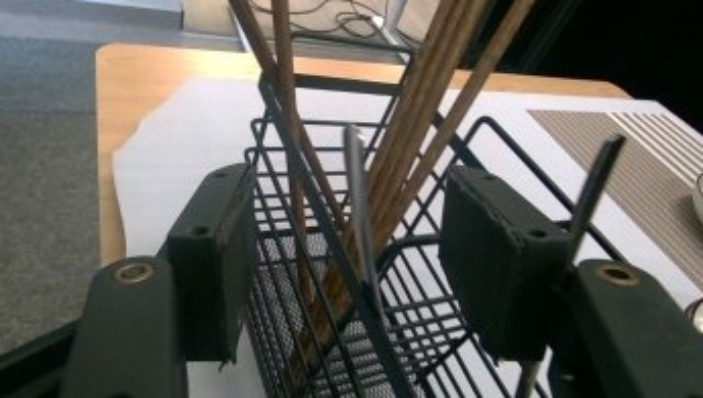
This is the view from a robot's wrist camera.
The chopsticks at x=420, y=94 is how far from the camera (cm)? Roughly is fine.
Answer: I'd estimate 20 cm.
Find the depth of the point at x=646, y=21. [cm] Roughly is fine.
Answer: About 149 cm.
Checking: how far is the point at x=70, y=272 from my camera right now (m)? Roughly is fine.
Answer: Roughly 0.88 m.
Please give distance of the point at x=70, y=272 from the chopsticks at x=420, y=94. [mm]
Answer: Looks like 942 mm.
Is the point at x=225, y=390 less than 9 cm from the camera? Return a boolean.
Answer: false
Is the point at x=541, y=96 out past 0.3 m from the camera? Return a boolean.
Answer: true
